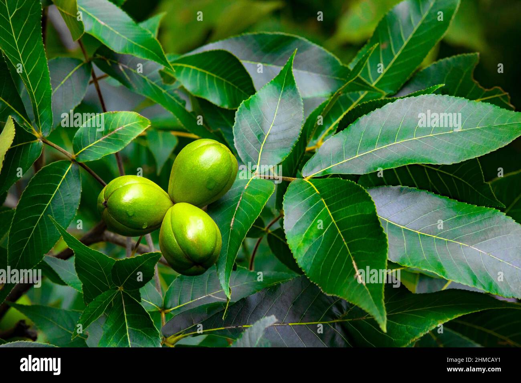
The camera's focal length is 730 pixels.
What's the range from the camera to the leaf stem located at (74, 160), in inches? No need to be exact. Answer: Depth: 15 inches.
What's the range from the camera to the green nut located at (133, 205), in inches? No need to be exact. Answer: Depth: 13 inches.
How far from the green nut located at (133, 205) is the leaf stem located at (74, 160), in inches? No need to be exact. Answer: I'd say 3 inches.
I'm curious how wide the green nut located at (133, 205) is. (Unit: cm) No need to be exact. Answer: I'd put it at 3 centimetres.
